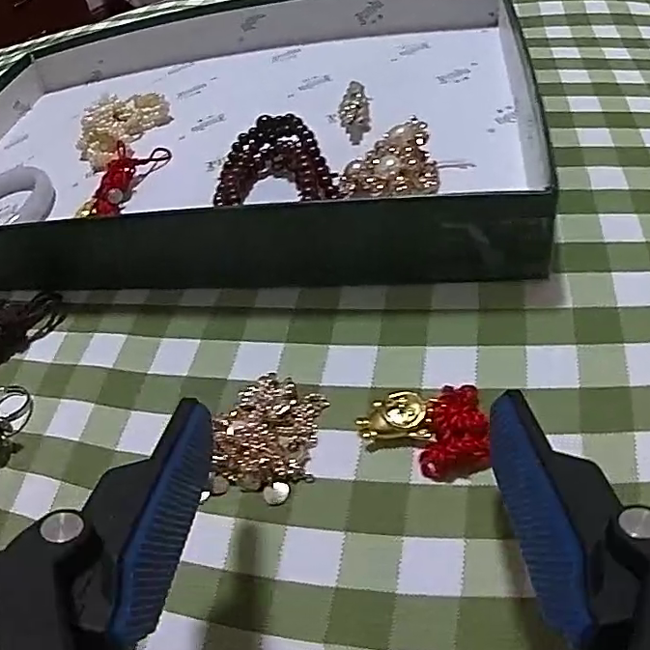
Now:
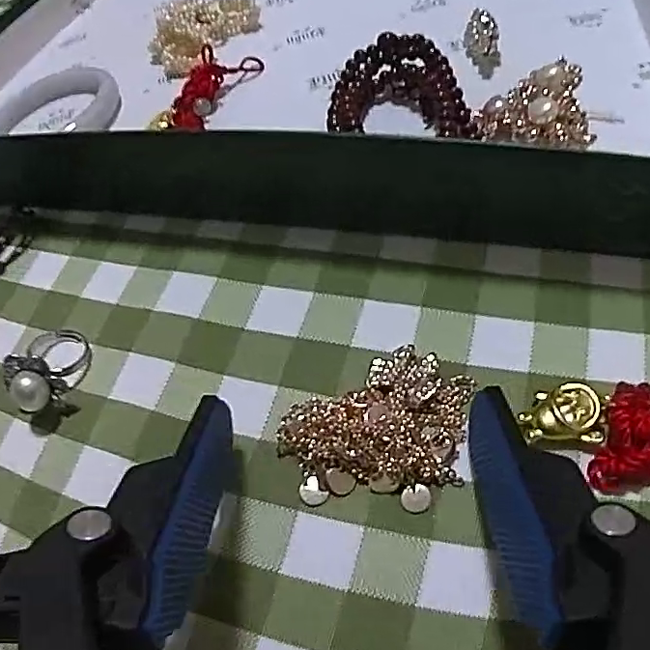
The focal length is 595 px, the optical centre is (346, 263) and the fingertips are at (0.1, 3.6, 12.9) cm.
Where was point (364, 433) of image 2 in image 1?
[228, 442]
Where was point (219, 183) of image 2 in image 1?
[130, 258]
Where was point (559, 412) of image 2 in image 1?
[389, 416]
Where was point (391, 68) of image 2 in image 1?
[270, 145]
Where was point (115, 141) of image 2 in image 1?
[49, 229]
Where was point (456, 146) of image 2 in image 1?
[313, 207]
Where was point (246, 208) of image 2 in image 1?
[151, 276]
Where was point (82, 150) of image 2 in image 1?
[23, 238]
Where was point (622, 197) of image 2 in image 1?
[442, 232]
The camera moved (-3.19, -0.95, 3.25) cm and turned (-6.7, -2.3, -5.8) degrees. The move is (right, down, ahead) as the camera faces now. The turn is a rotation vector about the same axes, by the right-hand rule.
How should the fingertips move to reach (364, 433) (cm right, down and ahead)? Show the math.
In image 1: (228, 442)
Lens distortion: small
Corrected for the turn = (228, 442) rotated by (6.7, 2.3, 5.8) degrees = (242, 356)
Disparity in x = 242 - 364 = -122 px
Pixels from centre = 242 - 346 = -104 px
Depth = (focal length * move right - pixels from centre * move ahead) / disparity = (595 * (-3.19) - (-104) * 3.25) / (-122) = (-1898.05 - (-338)) / (-122) = -1560.05 / (-122) = 12.8 cm
Right of the camera = (x - centre x) * depth / focal length = (364 - 346) * 12.8 / 595 = 0.4 cm
Down from the camera = (y - centre y) * depth / focal length = (433 - 263) * 12.8 / 595 = 3.7 cm
Offset = (right, down, depth) - fingertips = (0.4, 3.7, 12.8) - (0.1, 3.6, 12.9) = (0.3, 0.1, -0.1) cm
Between the fingers? yes
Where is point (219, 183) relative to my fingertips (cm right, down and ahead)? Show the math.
In image 1: (130, 258)
Lens distortion: too large to triangulate
Estimated depth: about 16.6 cm
Right of the camera = (x - centre x) * depth / focal length = (219 - 346) * 16.6 / 595 = -3.5 cm
Down from the camera = (y - centre y) * depth / focal length = (183 - 263) * 16.6 / 595 = -2.2 cm
Offset = (right, down, depth) - fingertips = (-3.5, -2.2, 16.6) - (0.1, 3.6, 12.9) = (-3.6, -5.8, 3.7) cm
Between the fingers? no
